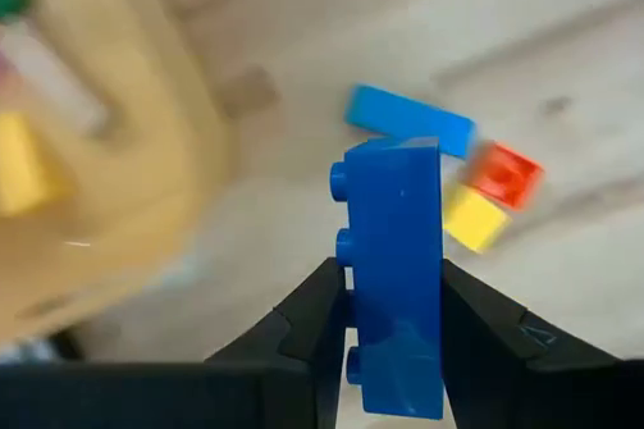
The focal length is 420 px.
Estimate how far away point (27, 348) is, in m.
0.270
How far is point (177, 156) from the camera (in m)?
0.267
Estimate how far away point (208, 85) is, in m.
0.261
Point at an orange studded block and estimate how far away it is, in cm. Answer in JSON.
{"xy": [505, 174], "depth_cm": 25.6}
